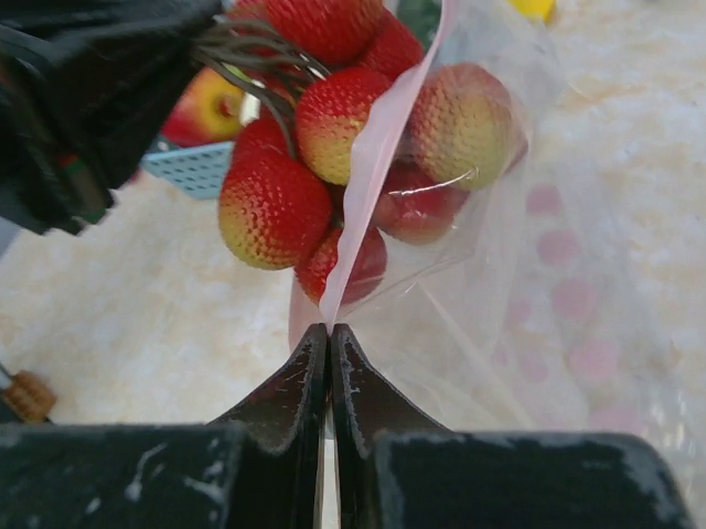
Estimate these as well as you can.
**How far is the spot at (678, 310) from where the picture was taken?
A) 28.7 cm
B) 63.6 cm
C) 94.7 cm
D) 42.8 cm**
A

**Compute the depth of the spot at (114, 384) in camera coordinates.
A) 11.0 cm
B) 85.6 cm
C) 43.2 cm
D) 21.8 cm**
C

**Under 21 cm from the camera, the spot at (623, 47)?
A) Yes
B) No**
B

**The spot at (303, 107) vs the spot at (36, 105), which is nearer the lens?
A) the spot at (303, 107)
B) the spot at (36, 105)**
B

